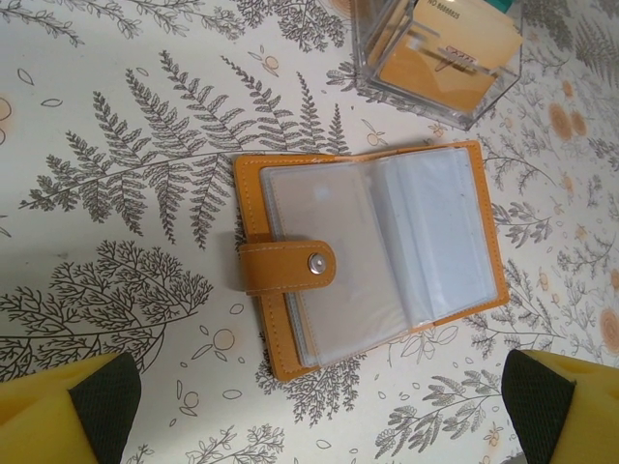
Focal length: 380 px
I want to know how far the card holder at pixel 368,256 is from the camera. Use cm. Around 19.4cm
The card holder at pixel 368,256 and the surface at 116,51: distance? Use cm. Around 14.8cm
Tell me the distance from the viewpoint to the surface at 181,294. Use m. Around 0.154m
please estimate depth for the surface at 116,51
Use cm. Around 16.1cm
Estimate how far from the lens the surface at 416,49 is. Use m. Around 0.220m
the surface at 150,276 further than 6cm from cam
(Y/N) Y
